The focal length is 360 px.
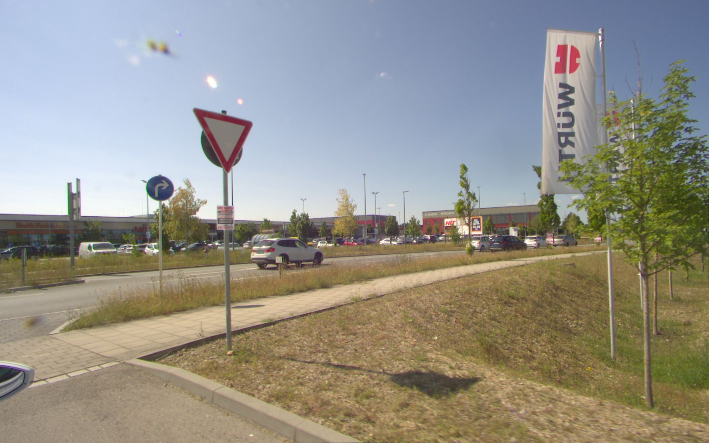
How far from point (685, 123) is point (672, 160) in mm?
708

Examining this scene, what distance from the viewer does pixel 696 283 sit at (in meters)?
21.0

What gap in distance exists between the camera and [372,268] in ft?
44.4

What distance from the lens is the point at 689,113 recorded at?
582 centimetres

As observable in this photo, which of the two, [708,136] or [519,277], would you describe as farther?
[519,277]

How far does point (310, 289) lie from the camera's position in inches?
408

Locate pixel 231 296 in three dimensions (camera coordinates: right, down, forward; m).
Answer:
(-2.97, 1.58, 8.76)

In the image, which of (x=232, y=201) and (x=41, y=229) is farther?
(x=41, y=229)

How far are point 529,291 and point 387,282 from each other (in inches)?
171

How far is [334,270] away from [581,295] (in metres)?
8.74

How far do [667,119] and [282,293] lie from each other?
8.40 metres

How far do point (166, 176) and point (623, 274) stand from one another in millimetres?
22847

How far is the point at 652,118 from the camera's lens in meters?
5.87

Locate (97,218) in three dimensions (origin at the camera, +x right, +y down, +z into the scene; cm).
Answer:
(-4484, -168, 6311)

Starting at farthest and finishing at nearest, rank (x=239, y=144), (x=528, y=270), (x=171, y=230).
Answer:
(x=171, y=230), (x=528, y=270), (x=239, y=144)

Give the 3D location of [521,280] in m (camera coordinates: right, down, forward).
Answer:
(5.41, 1.63, 11.76)

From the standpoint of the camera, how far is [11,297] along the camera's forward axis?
10.4 m

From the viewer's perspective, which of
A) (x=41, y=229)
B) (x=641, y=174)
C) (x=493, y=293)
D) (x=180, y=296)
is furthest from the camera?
(x=41, y=229)

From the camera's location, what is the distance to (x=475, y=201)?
859 inches

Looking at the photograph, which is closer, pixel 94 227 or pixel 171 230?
pixel 171 230

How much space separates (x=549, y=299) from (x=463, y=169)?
12.0m

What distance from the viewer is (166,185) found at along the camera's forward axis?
8.86 m

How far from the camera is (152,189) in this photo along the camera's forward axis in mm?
8692
